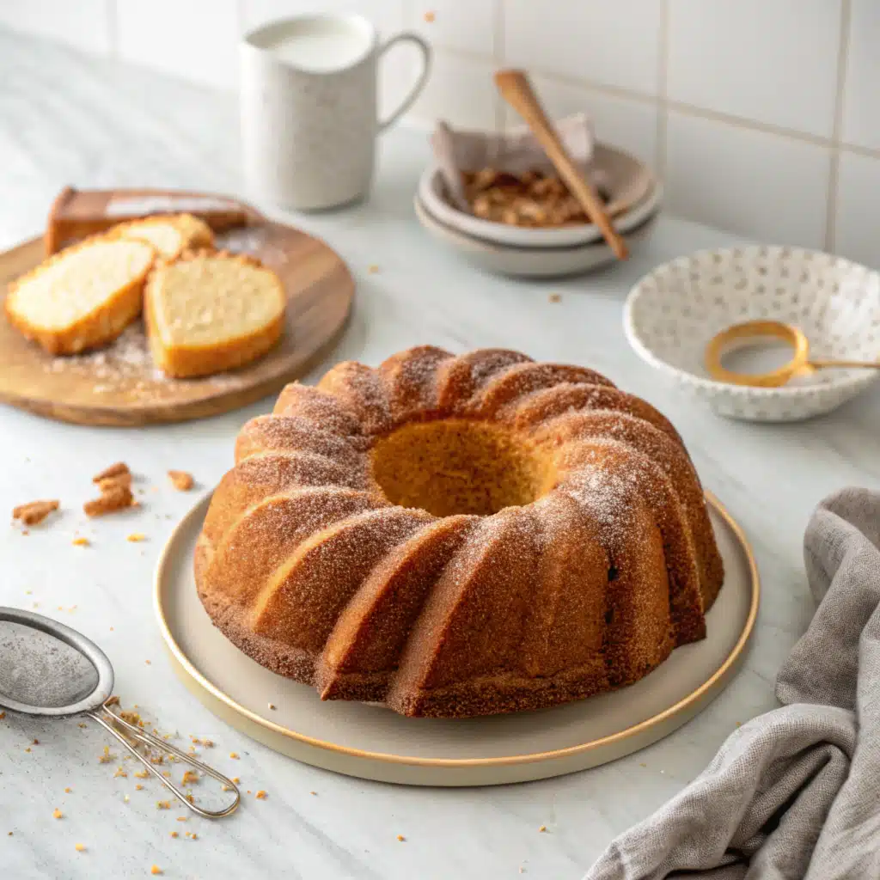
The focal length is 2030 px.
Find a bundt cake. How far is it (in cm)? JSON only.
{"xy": [460, 535], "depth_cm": 95.3}
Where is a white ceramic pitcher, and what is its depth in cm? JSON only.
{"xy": [316, 107], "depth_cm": 130.8}
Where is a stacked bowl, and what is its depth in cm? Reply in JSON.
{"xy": [545, 242], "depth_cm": 126.0}
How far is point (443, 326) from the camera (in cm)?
125.7
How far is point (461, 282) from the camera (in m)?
1.301
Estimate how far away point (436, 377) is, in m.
1.056
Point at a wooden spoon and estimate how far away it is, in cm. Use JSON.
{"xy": [558, 153], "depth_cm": 127.3}
